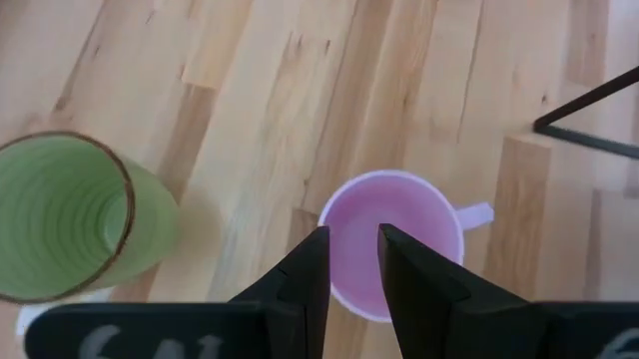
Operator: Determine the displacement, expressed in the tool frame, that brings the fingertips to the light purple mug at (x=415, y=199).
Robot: right: 5.1 cm, then down: 2.8 cm, then forward: 10.1 cm
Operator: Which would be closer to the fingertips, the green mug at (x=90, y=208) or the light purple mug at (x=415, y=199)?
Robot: the light purple mug
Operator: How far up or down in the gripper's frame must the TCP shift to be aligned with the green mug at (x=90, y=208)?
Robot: down: 4.2 cm
